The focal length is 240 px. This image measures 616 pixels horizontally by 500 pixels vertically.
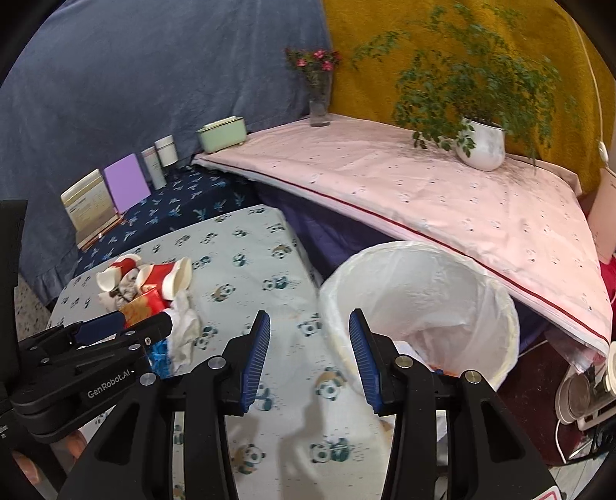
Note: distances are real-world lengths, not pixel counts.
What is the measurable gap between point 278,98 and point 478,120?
0.93 meters

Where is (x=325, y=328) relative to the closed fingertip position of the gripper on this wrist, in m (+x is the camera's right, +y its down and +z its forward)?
(0.016, 0.041, 0.127)

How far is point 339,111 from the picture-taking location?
3.518 ft

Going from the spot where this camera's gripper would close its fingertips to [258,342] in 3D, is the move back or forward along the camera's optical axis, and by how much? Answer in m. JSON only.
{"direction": "back", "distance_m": 0.032}

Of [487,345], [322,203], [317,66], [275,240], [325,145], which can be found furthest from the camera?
[317,66]

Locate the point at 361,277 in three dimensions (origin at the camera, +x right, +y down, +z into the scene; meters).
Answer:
(0.076, 0.028, 0.344)

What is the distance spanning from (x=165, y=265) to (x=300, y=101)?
1.13m

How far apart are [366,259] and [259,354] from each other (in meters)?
0.26

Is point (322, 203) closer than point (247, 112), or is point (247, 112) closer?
point (322, 203)

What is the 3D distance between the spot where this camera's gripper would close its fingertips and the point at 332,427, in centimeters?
13.3

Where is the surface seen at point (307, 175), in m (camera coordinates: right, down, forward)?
(-0.006, -0.182, 0.501)

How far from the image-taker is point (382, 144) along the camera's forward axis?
672 millimetres

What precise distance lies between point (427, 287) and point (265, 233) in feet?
1.00

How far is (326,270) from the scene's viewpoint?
861mm

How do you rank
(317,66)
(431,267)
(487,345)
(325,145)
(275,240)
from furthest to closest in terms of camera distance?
(317,66) → (325,145) → (275,240) → (431,267) → (487,345)

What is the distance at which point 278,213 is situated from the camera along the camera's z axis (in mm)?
504

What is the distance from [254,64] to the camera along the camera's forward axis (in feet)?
2.68

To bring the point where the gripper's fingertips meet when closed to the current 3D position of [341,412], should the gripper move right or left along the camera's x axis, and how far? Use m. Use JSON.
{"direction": "right", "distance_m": 0.029}

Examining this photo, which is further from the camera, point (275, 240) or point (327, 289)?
point (275, 240)

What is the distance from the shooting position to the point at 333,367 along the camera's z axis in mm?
229

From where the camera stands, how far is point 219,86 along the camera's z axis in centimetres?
80.4

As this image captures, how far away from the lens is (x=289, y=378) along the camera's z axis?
22.5cm

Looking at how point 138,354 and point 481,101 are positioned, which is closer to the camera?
point 138,354

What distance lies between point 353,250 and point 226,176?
20.54 inches

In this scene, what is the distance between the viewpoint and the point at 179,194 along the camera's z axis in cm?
75.8

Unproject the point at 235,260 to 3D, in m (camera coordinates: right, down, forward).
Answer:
(-0.122, 0.004, 0.381)

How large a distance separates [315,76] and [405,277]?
991 millimetres
